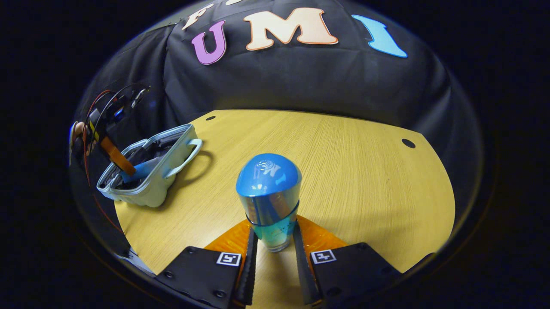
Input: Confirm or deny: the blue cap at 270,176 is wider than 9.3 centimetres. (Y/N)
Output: N
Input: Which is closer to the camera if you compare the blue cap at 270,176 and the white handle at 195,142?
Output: The blue cap is in front.
